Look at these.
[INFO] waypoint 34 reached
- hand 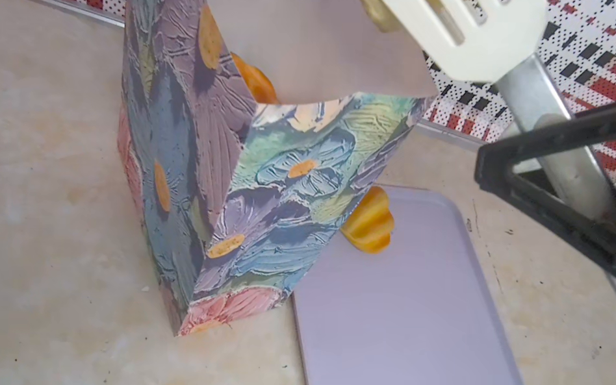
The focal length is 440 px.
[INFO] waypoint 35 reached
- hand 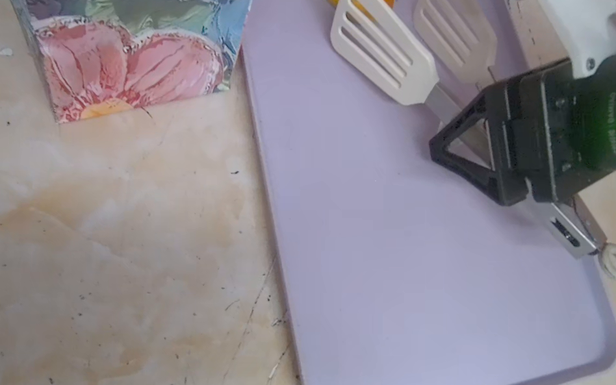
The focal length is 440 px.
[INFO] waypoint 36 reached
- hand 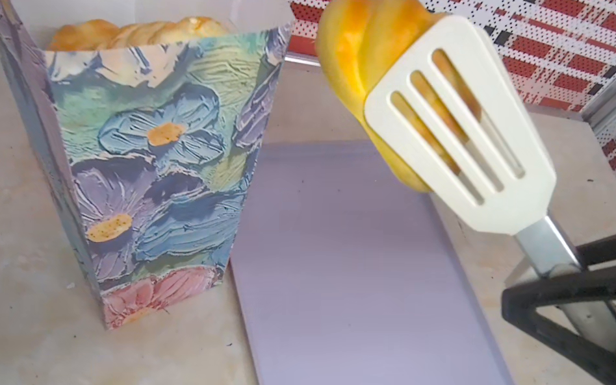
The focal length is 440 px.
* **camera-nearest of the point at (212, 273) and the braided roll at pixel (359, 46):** the braided roll at pixel (359, 46)
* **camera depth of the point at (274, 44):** 224 millimeters
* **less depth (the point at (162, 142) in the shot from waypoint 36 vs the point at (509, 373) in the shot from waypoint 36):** the point at (162, 142) in the shot from waypoint 36
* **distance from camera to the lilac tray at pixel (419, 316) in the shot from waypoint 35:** 292 millimeters
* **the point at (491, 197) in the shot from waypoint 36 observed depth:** 192 millimeters
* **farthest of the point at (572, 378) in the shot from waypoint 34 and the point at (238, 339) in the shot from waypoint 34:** the point at (572, 378) in the shot from waypoint 34
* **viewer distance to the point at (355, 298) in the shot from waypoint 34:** 472 millimeters
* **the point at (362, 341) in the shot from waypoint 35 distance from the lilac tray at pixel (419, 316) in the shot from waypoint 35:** 47 millimeters
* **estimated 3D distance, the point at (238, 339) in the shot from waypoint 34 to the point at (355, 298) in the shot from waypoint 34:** 140 millimeters
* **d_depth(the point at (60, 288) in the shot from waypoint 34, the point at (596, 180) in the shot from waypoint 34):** 198 millimeters
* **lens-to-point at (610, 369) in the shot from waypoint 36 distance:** 174 millimeters
